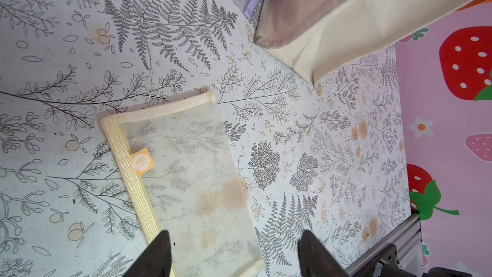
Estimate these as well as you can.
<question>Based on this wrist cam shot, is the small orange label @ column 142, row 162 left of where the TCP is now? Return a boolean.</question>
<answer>true</answer>
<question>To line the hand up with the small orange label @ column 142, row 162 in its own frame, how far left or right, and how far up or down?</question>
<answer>left: 92 millimetres, down: 34 millimetres</answer>
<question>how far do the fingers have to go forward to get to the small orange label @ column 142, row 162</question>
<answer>98 millimetres</answer>
